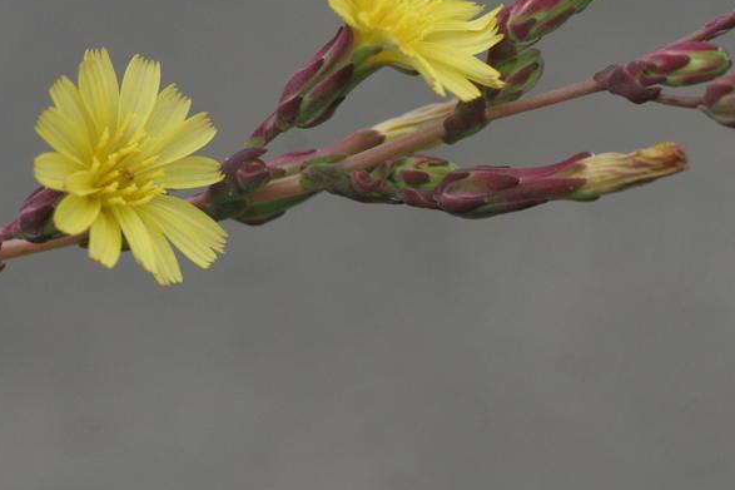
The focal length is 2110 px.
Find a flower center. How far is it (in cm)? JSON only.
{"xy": [124, 168], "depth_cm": 10.7}
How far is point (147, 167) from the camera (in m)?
0.11
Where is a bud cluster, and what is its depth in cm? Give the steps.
Position in the image: (497, 182)
Opposite edges: (311, 187), (685, 169)
Apparent span = √((685 - 311)² + (187 - 169)²) = 374 px
Real span ≈ 1.9 cm
Distance from the camera = focal length × real span / apparent span = 2110 × 1.9 / 374 = 10.7 cm
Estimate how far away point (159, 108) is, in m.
0.11
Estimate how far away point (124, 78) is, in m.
0.11
